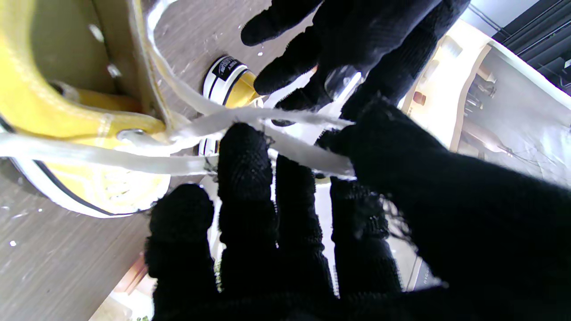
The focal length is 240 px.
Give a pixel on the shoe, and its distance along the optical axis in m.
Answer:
(67, 112), 0.086 m

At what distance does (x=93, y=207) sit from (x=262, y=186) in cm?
15.5

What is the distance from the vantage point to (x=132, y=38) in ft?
0.359

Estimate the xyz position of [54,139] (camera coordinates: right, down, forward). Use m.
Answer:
(-0.090, -0.010, 0.095)

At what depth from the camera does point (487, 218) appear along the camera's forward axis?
0.160ft

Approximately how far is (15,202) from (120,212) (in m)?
0.062

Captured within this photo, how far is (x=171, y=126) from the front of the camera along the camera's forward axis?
0.117 meters

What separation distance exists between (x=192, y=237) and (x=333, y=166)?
63 mm

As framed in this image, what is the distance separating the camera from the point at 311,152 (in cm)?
10.4

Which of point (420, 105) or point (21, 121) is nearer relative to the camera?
point (21, 121)

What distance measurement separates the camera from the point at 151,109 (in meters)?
0.118

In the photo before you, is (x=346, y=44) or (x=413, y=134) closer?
(x=413, y=134)

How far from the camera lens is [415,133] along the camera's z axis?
0.219 feet

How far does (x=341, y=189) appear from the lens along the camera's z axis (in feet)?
0.394

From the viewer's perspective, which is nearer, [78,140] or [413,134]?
[413,134]

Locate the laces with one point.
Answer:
[266, 115]

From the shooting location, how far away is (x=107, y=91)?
14.1 cm

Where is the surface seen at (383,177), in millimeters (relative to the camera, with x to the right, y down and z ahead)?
(27, 3, 66)
